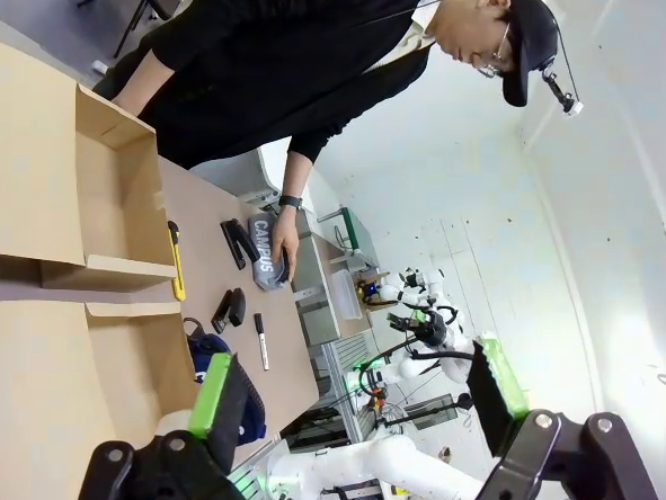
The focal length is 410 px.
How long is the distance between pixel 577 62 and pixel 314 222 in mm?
2067

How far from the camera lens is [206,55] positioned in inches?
26.77

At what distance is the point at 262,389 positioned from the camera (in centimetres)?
86.3

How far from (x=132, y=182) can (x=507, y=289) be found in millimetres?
3164

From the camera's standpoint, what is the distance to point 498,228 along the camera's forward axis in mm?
3282

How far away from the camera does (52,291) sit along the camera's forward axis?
40.8 centimetres

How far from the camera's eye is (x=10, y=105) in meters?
0.304

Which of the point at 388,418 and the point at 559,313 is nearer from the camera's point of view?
the point at 388,418

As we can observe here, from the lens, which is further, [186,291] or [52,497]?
[186,291]

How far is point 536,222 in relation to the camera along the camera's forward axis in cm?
324.3

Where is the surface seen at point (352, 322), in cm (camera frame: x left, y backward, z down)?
(-10.2, -214.7, 38.6)

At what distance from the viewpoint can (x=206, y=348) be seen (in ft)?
2.031

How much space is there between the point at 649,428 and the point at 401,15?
315.9 centimetres

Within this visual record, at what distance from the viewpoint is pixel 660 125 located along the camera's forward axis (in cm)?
162.8

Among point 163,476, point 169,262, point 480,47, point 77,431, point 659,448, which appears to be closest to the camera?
point 163,476

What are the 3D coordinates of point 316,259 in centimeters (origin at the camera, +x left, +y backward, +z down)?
(8.2, -197.7, 4.6)

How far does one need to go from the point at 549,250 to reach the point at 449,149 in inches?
49.42

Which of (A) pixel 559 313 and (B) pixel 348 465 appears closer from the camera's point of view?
(B) pixel 348 465

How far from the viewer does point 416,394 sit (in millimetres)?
2759

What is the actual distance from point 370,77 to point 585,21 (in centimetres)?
216.1

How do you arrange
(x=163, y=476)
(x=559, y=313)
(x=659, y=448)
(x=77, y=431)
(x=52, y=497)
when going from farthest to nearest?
(x=559, y=313), (x=659, y=448), (x=77, y=431), (x=52, y=497), (x=163, y=476)

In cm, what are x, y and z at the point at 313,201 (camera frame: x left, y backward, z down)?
(9.9, -210.9, -25.4)

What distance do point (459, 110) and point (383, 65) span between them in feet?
8.090
